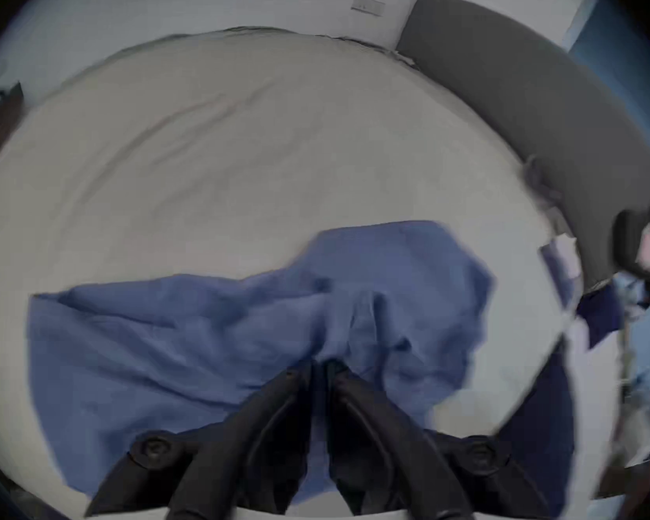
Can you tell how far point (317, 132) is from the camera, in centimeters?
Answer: 25.1 cm or so.
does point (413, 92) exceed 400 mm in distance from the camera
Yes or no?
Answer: yes
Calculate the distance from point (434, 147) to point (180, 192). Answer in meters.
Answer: I'd say 0.379 m.
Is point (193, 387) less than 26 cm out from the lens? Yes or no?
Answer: yes
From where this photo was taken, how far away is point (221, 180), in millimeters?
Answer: Depth: 183 mm.
